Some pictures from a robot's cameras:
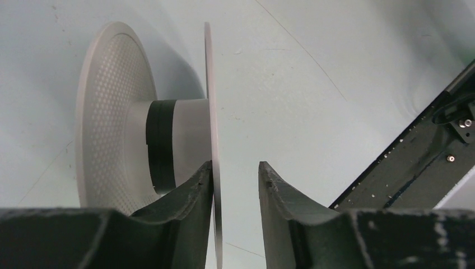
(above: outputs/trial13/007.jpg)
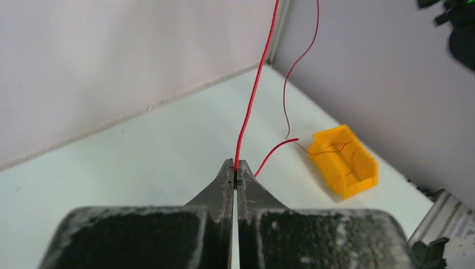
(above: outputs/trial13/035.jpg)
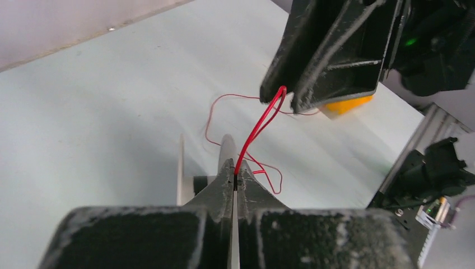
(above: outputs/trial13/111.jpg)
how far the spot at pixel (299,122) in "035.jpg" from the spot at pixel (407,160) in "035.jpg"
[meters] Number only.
0.351
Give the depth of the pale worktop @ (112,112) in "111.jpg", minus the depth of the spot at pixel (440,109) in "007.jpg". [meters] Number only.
0.143
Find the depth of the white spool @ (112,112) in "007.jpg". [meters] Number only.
0.156
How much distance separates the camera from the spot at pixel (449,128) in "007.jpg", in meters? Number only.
0.352
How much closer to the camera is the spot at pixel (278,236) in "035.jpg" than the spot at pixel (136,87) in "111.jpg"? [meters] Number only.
0.499
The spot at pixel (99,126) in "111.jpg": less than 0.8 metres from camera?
Yes.
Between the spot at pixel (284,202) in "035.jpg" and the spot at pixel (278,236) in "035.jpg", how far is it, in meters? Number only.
0.609
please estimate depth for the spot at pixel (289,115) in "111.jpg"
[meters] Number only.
0.572
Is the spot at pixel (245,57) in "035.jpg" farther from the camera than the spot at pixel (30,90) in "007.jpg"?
Yes.
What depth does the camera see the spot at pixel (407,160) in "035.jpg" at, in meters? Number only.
0.741
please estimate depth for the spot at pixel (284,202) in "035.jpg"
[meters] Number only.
0.609
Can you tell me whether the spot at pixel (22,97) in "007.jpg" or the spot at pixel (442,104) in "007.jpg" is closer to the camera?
spot at pixel (22,97) in "007.jpg"
